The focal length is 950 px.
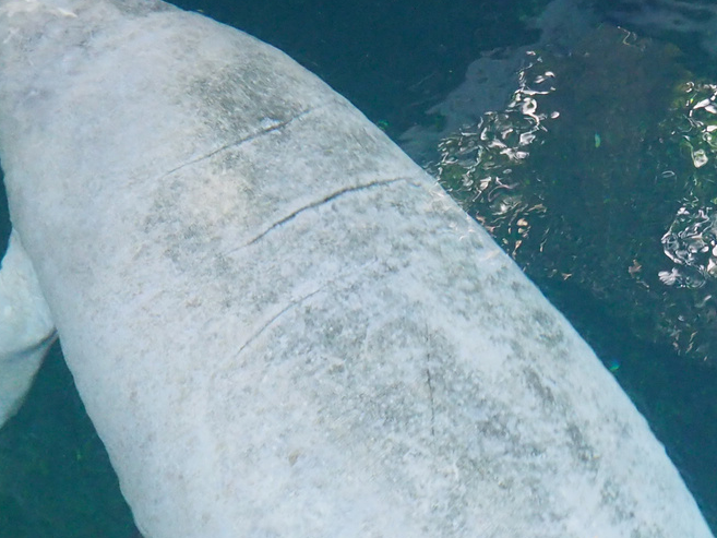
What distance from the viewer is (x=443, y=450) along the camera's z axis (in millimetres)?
2098

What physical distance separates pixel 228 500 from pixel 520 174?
2.26 m

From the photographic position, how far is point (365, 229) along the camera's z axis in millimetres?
2431

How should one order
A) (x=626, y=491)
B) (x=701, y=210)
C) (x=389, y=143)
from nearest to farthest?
(x=626, y=491)
(x=389, y=143)
(x=701, y=210)

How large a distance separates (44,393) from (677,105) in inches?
114

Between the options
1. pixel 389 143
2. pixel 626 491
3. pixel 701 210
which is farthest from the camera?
pixel 701 210

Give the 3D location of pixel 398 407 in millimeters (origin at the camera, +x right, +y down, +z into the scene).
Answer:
(95, 311, 2136)

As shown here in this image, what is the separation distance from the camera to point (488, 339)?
2.27 metres

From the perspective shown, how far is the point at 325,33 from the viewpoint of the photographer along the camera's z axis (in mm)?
4141

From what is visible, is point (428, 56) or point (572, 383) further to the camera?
point (428, 56)

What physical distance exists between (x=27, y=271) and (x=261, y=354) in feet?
3.62

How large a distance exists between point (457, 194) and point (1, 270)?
175cm

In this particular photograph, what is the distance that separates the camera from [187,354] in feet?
7.61

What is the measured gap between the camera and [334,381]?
7.15ft

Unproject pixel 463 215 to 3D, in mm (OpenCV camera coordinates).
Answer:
(298, -150, 2655)

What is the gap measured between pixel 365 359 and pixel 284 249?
375 mm

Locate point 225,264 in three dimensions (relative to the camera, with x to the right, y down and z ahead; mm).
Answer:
(-320, -10, 2384)

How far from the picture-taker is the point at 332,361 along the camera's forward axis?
7.23ft

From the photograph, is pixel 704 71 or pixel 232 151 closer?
pixel 232 151

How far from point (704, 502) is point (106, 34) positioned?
9.16 feet

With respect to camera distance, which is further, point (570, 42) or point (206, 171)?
point (570, 42)

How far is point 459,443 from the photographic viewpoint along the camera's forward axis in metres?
2.10

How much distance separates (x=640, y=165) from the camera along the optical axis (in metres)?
3.98
